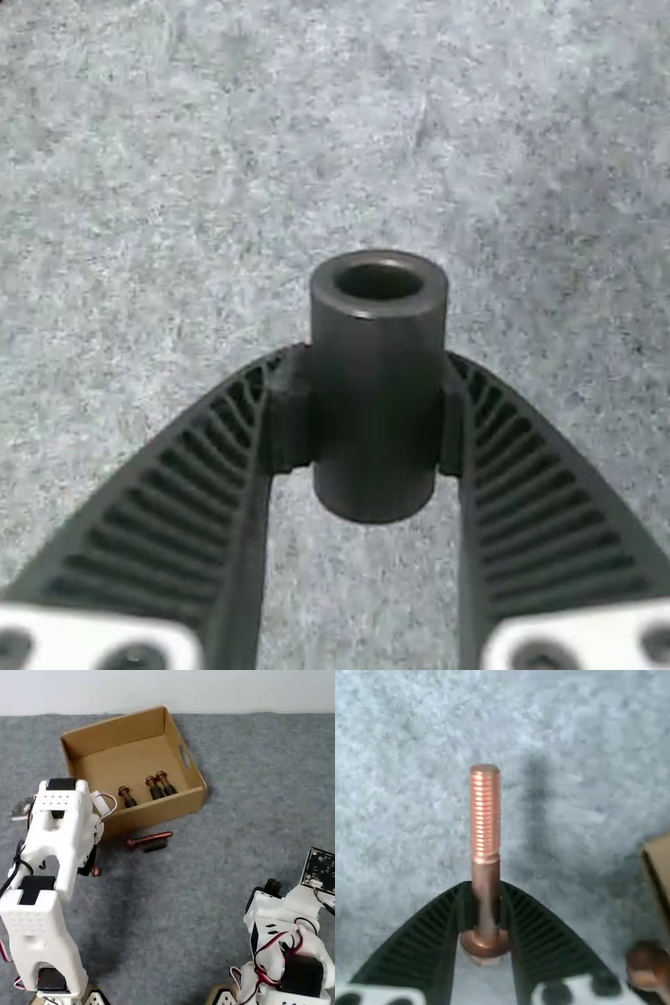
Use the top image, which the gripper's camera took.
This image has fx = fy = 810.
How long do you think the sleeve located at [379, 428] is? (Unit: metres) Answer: Approximately 0.042 m
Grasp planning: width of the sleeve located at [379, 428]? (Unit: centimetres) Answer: Approximately 1.9 cm
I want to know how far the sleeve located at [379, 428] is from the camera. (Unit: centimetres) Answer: Approximately 11.6 cm
